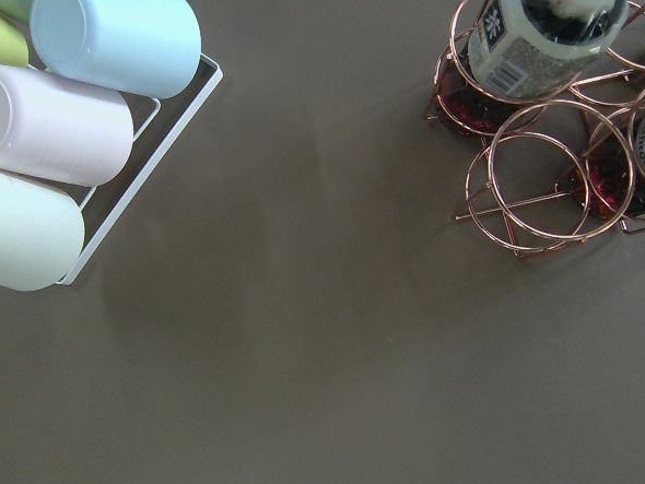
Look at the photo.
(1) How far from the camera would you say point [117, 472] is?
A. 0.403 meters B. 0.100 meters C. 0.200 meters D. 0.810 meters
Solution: A
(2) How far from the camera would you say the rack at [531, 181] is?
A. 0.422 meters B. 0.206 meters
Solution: A
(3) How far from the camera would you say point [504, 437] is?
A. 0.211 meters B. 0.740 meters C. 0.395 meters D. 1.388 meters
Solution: C
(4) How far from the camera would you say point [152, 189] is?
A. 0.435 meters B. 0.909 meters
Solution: A
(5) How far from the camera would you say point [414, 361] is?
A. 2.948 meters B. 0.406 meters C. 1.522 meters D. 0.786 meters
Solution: B
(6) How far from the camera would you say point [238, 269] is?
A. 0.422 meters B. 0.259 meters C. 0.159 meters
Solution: A
